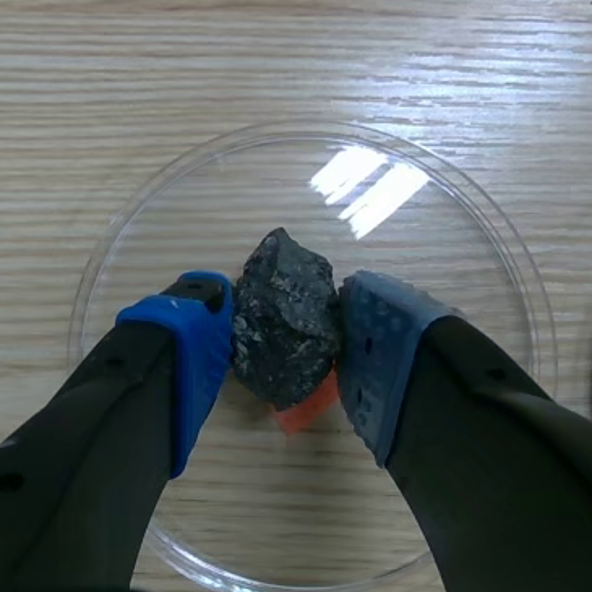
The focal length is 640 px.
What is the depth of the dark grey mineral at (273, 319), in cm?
13.2
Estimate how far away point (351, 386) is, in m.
0.13
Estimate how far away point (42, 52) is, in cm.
13.6
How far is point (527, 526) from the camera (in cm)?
7.9
